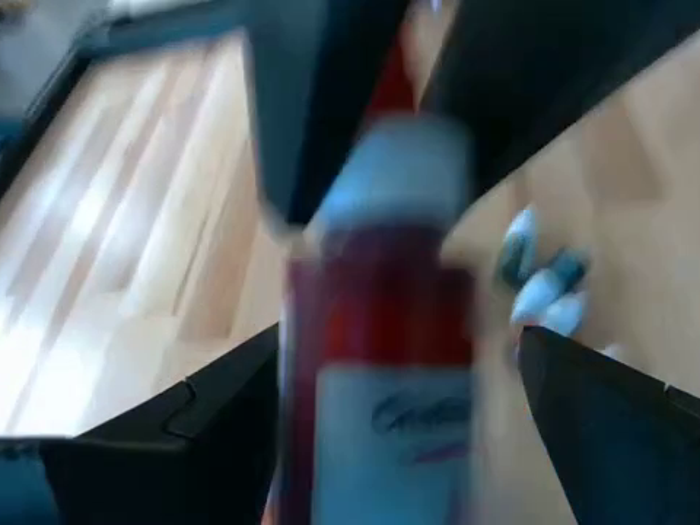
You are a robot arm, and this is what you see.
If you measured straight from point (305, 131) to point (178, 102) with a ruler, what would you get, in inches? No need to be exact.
18in

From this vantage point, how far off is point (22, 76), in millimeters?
2748mm

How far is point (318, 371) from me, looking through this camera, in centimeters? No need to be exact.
6cm

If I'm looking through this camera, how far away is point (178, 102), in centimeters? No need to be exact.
48cm

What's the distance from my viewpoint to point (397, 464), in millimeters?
60mm

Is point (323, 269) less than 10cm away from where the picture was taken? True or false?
true

